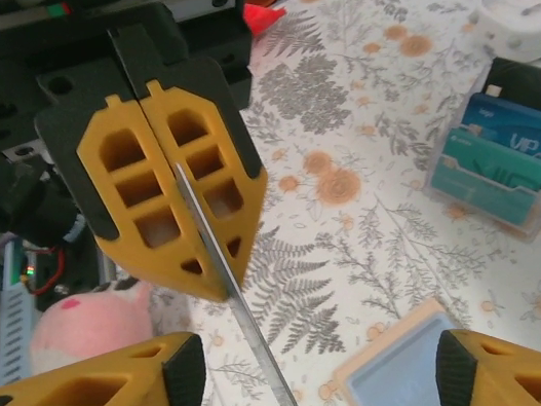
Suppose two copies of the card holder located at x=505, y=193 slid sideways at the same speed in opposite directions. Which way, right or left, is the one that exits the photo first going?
right
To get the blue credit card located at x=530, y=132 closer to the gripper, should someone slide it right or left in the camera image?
left
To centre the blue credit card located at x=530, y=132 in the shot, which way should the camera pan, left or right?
right
